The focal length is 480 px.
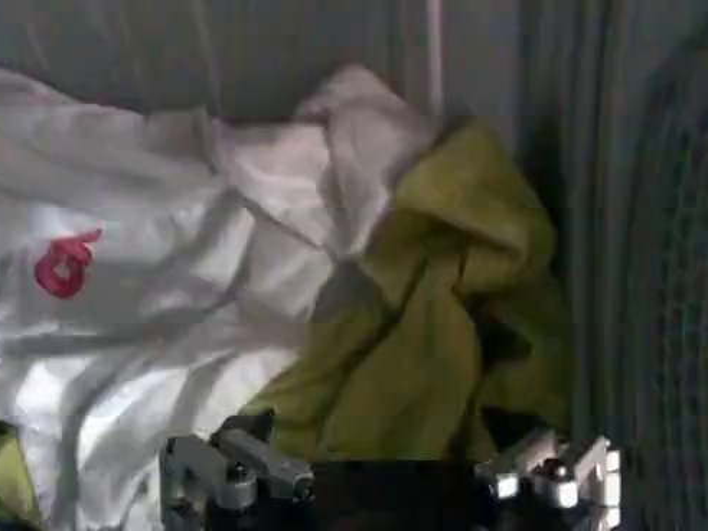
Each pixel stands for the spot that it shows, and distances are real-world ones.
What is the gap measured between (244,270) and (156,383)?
0.343 feet

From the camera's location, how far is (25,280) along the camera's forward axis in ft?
1.189

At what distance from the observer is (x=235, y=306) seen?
0.366 meters

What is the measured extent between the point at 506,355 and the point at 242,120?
0.779ft

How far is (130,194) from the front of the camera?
1.142ft

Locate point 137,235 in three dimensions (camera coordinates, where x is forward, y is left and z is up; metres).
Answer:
(0.374, 0.171, 0.023)

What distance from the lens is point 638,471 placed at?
0.215 m

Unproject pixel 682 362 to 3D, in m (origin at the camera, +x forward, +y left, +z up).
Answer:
(0.199, -0.138, -0.041)

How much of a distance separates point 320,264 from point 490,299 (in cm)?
12.4

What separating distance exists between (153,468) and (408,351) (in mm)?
194

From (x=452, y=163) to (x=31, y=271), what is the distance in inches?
12.74

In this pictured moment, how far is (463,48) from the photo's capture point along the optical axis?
0.295 meters

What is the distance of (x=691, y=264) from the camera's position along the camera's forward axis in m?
0.199

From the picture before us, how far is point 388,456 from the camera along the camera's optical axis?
31.3 centimetres

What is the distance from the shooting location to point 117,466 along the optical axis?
0.327 meters

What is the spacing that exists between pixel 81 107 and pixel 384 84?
0.208 metres

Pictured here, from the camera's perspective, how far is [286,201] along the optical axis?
332 mm

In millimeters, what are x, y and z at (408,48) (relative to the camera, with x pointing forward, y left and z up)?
(300, -34, 136)
